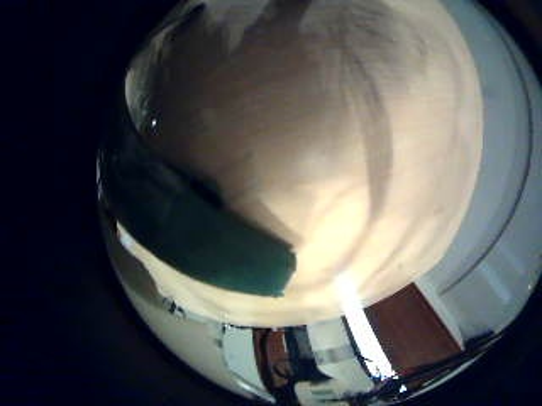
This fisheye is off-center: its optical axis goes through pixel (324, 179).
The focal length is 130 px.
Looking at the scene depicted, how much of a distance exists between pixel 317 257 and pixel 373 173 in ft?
0.208

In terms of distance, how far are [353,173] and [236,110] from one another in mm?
55

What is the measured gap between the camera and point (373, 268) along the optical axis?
102mm

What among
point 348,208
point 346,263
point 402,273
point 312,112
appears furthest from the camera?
point 402,273

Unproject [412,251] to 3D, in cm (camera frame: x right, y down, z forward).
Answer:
(10.1, 8.4, 11.6)

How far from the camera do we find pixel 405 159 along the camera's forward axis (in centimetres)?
6.4

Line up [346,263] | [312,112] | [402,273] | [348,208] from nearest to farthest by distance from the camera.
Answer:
1. [312,112]
2. [348,208]
3. [346,263]
4. [402,273]

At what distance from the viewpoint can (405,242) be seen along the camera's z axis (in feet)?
0.330

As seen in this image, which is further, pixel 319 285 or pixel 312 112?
pixel 319 285

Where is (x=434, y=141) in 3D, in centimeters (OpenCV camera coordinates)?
(7.2, -2.5, 6.6)

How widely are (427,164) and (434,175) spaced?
16 mm

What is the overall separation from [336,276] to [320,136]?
0.358 ft

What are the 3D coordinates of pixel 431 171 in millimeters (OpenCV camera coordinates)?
(76, -5, 74)

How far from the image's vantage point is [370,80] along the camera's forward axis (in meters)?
0.044

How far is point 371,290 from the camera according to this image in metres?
0.134

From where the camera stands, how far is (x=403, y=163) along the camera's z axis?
64 millimetres

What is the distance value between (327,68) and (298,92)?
1.5 centimetres

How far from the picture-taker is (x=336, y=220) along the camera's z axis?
6.6 centimetres

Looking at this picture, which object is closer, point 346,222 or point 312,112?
point 312,112

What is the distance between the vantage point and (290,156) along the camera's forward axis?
0.049 meters

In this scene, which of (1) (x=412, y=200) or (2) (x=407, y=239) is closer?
(1) (x=412, y=200)

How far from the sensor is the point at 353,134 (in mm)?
52

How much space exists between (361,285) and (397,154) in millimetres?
144
